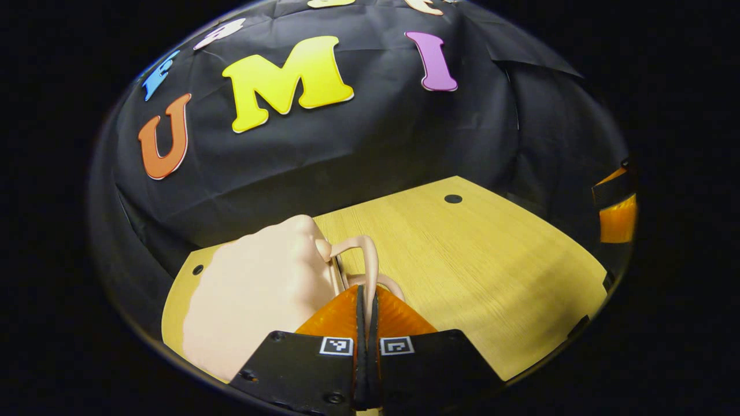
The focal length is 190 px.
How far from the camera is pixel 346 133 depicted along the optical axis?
1.448ft

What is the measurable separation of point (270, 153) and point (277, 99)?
17.0 cm

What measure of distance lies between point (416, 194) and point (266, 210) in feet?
1.520

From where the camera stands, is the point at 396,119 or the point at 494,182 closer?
the point at 396,119

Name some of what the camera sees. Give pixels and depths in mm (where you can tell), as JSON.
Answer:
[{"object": "pale pink suitcase", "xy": [254, 300]}, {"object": "wooden table", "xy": [491, 271], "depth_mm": 264}]

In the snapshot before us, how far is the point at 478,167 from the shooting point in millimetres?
595

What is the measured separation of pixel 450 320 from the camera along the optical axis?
208 millimetres

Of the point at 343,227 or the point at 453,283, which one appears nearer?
the point at 453,283

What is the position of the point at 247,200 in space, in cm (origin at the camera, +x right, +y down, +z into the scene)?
(-35.3, -3.1, 44.6)

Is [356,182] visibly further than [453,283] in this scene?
Yes

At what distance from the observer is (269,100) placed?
341 millimetres

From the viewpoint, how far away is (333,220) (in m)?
0.510

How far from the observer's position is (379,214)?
50.2 centimetres

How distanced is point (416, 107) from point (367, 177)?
284 millimetres

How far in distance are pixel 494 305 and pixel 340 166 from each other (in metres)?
0.503

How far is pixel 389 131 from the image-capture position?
1.541ft

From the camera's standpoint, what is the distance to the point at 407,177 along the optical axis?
565mm

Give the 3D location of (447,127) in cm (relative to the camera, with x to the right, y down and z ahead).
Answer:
(25.1, -30.2, 49.5)
